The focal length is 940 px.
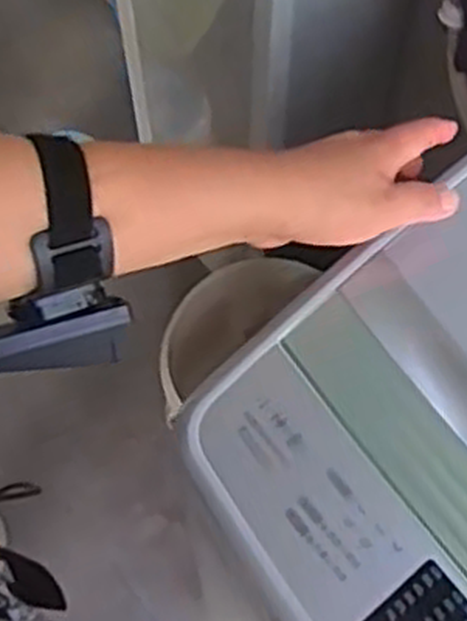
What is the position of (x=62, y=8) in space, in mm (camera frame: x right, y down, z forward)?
(-341, -604, 1877)

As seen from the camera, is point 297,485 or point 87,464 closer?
point 297,485

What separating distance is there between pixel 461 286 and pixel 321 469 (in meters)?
0.153

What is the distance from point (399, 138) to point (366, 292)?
89 mm

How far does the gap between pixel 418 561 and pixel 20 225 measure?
25.2 cm

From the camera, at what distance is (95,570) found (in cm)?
136.1

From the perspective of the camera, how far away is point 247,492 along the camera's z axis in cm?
49.7

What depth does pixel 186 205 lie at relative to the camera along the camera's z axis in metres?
0.440

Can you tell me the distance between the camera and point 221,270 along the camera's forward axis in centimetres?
126.6

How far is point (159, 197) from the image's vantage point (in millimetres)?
433

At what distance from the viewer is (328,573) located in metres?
0.481

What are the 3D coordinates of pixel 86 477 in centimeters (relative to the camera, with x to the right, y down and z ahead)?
(-21.2, 24.1, 140.5)

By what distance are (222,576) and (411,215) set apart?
0.963m

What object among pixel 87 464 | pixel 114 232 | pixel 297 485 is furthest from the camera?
pixel 87 464

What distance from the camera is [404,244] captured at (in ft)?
1.792

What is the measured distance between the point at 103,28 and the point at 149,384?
726mm

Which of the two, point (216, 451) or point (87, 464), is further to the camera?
point (87, 464)

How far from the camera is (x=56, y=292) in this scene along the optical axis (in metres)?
0.435

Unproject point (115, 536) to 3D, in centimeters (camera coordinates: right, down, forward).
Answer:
(-16.6, 32.0, 137.9)

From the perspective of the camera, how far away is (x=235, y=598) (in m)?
1.322

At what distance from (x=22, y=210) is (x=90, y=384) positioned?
1.046 metres

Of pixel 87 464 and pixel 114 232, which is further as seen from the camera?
pixel 87 464

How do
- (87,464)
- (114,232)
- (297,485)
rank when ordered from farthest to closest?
(87,464) > (297,485) > (114,232)
